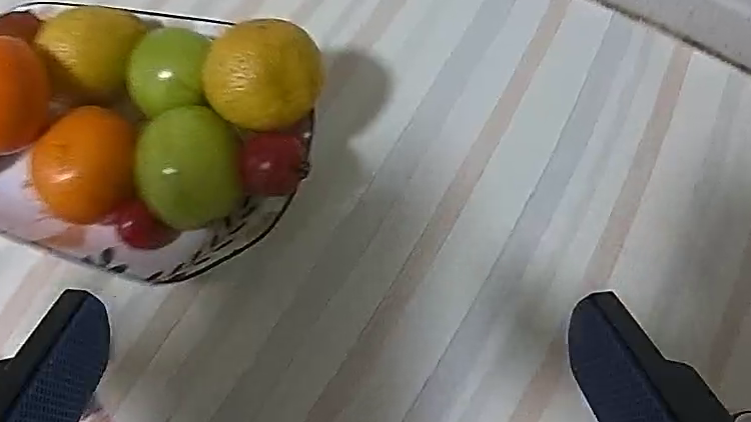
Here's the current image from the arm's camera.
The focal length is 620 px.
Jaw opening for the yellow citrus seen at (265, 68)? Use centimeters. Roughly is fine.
~6 cm
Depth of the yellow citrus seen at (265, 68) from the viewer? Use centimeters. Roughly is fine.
~28 cm
